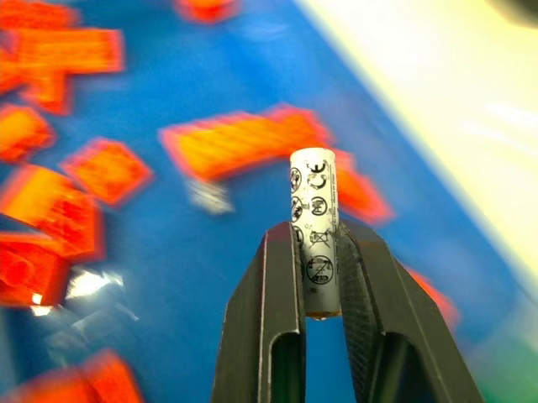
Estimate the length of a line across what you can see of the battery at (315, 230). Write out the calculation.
Physical size ~ 4.9 cm
Opposite edges: (312, 148), (319, 317)
Apparent size = sqrt((319 - 312)**2 + (317 - 148)**2) = 169 px
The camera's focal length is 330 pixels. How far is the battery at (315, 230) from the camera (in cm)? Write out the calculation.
Distance = focal length * physical size / apparent size = 330 * 4.9 / 169 = 9.6 cm
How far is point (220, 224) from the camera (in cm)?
18.2
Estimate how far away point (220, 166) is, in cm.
19.1
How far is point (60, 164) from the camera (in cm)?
18.4
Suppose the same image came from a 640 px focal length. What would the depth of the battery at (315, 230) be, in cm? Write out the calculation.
Distance = focal length * physical size / apparent size = 640 * 4.9 / 169 = 18.6 cm
